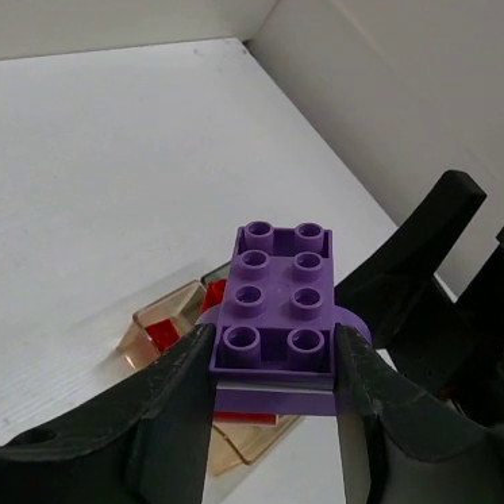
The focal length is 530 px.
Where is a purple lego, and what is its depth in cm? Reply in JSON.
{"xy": [281, 300], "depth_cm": 14.8}
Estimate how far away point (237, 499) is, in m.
0.480
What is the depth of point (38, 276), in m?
0.485
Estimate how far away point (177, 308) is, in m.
0.513
